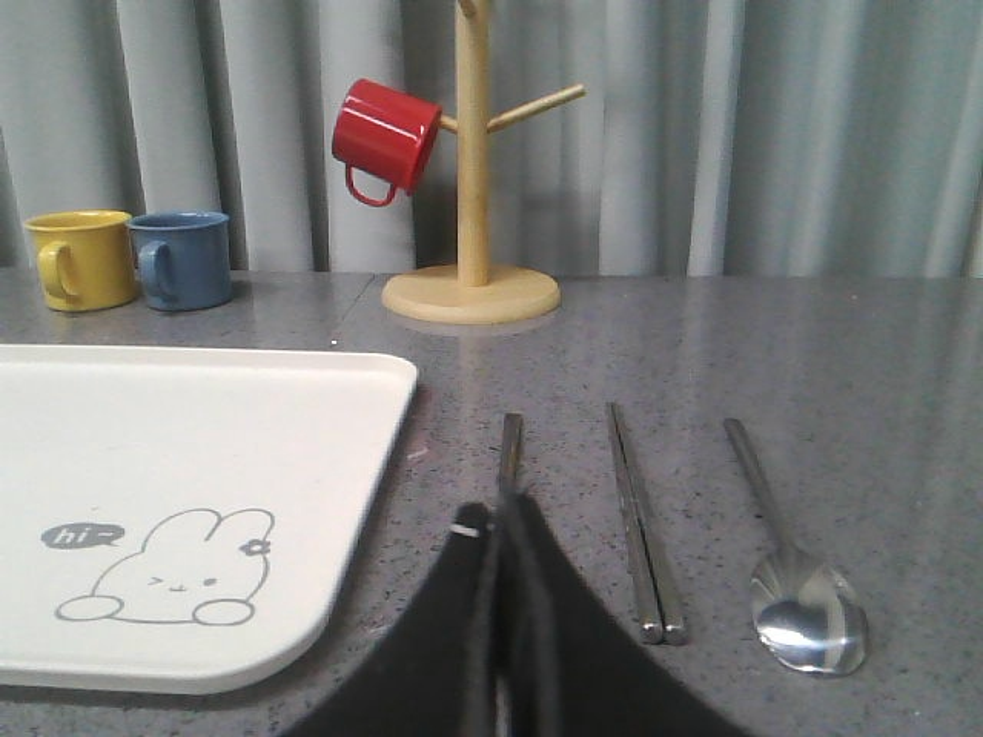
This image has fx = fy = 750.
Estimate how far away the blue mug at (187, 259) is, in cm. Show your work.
Actual size ≈ 6.9 cm
Opposite edges: (137, 262), (228, 258)
Size in pixels = sqrt((228 - 137)^2 + (262 - 258)^2) = 91 px
Depth = focal length * actual size / size in pixels = 750 * 6.9 / 91 = 56.9 cm
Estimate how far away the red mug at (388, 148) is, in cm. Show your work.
Actual size ≈ 7.2 cm
Opposite edges: (334, 129), (424, 162)
Size in pixels = sqrt((424 - 334)^2 + (162 - 129)^2) = 96 px
Depth = focal length * actual size / size in pixels = 750 * 7.2 / 96 = 56.2 cm
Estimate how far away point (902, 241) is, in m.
0.700
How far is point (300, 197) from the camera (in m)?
0.727
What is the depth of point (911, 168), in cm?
67.7
